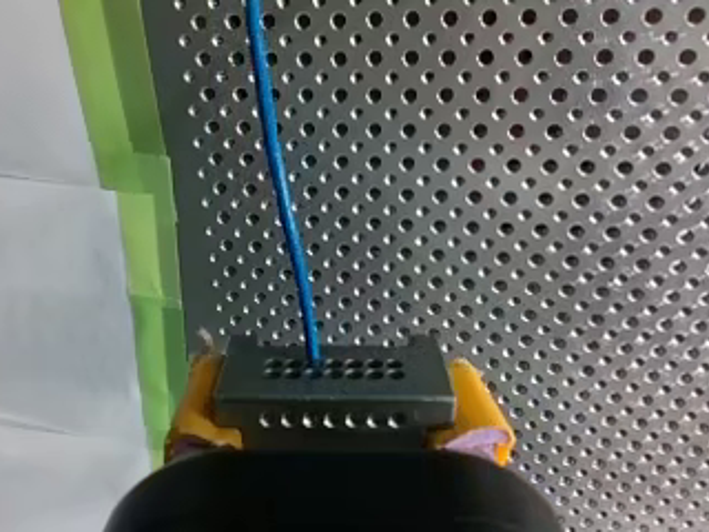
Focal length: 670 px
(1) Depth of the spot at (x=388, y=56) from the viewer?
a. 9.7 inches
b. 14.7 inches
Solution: b.
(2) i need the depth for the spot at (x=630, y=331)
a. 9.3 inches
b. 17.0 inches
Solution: b.
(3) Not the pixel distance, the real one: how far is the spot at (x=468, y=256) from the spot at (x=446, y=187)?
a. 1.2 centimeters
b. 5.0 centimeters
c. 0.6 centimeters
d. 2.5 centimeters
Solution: b.
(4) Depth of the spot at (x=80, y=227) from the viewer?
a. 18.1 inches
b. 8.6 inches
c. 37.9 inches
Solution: a.
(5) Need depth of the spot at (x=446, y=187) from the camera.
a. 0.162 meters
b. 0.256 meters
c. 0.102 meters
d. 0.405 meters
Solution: d.
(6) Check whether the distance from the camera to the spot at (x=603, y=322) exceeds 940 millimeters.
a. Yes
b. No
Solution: b.
